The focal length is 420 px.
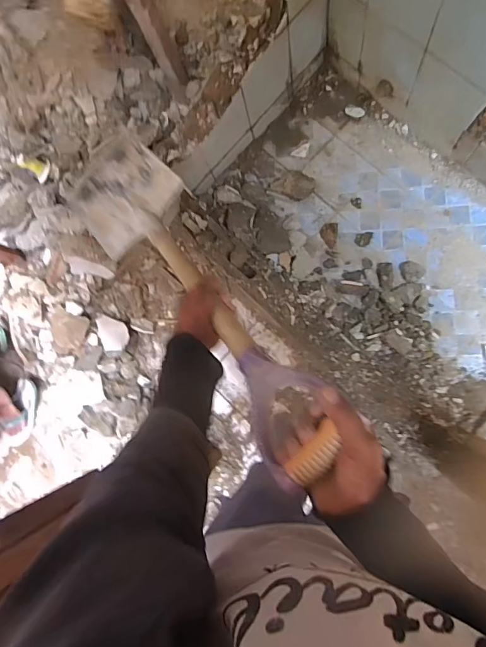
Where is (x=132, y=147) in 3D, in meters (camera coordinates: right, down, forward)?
(-0.256, -0.409, 0.977)

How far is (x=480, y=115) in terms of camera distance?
1.176m

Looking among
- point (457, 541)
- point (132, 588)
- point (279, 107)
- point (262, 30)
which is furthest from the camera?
point (279, 107)

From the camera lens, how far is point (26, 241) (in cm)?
143.7

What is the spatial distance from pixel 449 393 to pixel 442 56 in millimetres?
918

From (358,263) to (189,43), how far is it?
3.281 ft

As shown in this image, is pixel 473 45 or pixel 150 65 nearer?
pixel 473 45

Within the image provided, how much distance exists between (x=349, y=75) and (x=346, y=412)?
1338 millimetres

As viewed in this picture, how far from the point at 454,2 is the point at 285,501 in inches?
42.74

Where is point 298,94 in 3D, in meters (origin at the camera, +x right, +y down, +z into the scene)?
(0.185, -0.770, 1.410)

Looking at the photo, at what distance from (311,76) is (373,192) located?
0.433 metres

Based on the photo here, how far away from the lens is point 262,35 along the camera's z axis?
1127 mm

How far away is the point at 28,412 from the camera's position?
58.64 inches

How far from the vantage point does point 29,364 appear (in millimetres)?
1499

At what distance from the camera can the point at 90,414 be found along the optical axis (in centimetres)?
142.4

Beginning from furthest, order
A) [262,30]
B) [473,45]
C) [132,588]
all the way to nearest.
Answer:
[262,30] → [473,45] → [132,588]

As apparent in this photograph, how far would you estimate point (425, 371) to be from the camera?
1294mm

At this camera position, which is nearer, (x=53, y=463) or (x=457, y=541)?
(x=457, y=541)

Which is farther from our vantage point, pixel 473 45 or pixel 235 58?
pixel 235 58

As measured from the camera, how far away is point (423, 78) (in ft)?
3.803

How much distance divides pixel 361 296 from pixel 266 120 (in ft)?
2.169

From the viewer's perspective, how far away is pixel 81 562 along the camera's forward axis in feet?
0.965

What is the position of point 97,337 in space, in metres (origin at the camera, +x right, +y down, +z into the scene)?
(-0.498, 0.049, 1.437)
